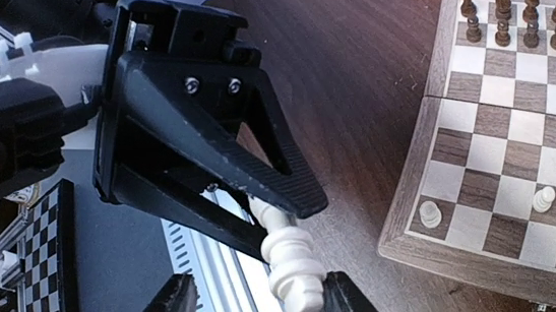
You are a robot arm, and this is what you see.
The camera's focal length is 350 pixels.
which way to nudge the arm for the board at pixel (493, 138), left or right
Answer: right
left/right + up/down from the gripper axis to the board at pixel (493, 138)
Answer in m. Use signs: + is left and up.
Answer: (-0.190, -0.029)
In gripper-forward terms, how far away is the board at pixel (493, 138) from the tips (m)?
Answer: 0.137
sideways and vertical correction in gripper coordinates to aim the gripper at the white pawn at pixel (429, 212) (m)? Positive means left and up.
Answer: (-0.130, -0.078)
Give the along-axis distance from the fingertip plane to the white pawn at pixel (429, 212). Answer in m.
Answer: 0.114
